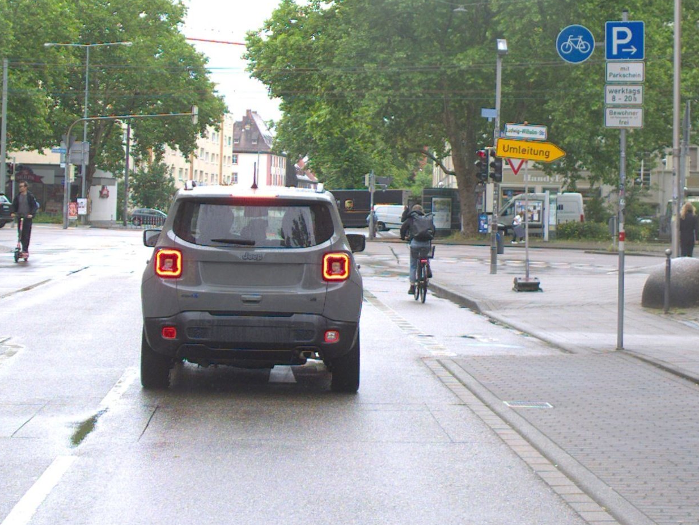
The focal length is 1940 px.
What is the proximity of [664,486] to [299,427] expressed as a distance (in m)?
3.29

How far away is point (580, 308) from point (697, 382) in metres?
12.5

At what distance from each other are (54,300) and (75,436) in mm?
16499

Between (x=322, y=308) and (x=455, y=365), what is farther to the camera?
(x=455, y=365)

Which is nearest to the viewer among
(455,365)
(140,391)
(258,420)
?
(258,420)

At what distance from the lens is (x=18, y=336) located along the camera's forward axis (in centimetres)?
2109

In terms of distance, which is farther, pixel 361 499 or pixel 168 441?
pixel 168 441

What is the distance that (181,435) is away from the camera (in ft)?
41.6

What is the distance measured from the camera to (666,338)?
2333 cm

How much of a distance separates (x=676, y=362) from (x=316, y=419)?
611cm

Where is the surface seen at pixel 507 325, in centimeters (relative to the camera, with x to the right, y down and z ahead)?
(213, 84, 2625)

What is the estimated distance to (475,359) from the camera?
19.5m

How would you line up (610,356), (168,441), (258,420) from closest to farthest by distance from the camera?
(168,441) → (258,420) → (610,356)

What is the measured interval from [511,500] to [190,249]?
220 inches

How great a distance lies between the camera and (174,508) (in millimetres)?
9630

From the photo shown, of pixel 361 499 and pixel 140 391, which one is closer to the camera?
pixel 361 499

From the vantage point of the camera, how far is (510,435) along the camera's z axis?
13.0m

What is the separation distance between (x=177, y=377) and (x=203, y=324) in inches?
26.8

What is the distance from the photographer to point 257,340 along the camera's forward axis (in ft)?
49.3

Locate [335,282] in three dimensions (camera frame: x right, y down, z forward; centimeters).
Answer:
(-11, 16, 1513)

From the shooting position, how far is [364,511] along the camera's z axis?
9.57 metres

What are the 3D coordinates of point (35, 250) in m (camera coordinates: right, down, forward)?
(-7.97, -0.31, 49.08)

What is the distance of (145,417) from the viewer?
1389 centimetres
